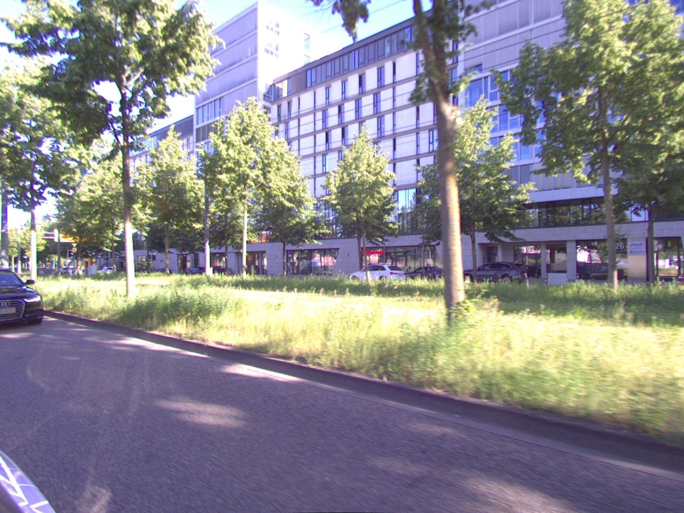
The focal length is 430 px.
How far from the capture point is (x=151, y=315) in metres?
9.19

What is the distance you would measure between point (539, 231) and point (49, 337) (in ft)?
127

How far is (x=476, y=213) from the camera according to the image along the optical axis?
27.7 metres

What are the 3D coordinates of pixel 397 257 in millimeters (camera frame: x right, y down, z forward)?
(6488, 77, 49454)

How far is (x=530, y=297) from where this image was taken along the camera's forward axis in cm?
1365

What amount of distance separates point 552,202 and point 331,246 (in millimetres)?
27038

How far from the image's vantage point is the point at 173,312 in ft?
28.4

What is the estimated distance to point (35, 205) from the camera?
61.5 feet

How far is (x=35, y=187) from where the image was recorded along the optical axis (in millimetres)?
19179

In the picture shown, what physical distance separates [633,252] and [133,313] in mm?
36966

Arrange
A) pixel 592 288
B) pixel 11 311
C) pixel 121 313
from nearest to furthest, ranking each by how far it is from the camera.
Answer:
pixel 121 313
pixel 11 311
pixel 592 288

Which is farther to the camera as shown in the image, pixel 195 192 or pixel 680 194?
pixel 195 192

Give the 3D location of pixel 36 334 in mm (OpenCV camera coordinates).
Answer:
(-6661, 1650, 9332)

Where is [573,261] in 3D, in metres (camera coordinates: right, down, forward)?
(20.28, 0.46, 37.39)

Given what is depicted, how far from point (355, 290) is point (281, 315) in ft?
30.5

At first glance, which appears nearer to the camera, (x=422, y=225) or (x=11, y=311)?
(x=11, y=311)

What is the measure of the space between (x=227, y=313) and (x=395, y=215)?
29507 mm

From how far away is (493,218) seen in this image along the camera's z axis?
29.1 meters

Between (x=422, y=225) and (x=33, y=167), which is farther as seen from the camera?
(x=422, y=225)

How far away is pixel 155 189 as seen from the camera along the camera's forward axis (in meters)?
32.4

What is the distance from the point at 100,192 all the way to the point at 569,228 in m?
41.6

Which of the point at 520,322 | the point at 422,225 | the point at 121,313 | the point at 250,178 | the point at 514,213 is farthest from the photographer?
the point at 422,225

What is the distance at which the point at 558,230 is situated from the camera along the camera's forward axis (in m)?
37.9
